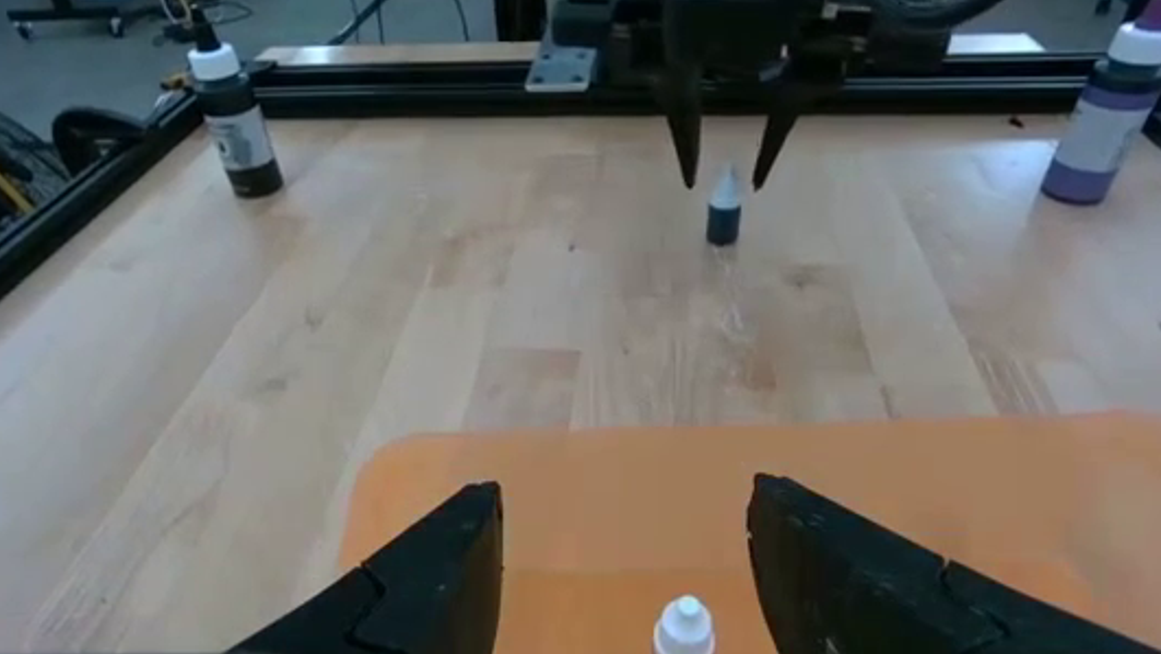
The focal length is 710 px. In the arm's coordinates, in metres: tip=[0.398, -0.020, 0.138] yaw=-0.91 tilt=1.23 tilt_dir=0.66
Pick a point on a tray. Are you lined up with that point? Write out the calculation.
Tray: pixel (593, 585)
Going straight down, the gripper lands: below the image
Gap right in the image ~ 0.000 m
Gap up in the image ~ 0.076 m
Image right, in the arm's axes = (cos(yaw), sin(yaw)) = (cos(-0.91), sin(-0.91)) = (0.614, -0.790)
Image up, in the arm's axes = (-sin(yaw), cos(yaw)) = (0.790, 0.614)
Move = gap right * image right + gap up * image up = 0.000 * (0.614, -0.790) + 0.076 * (0.790, 0.614) = (0.060, 0.047) m
Goal = tip + move = (0.398, -0.020) + (0.060, 0.047) = (0.458, 0.027) m
Length of the move = sqrt(0.060**2 + 0.047**2) = 0.076 m
Lined up (within 0.02 m)? 0.076 >= 0.02, so no
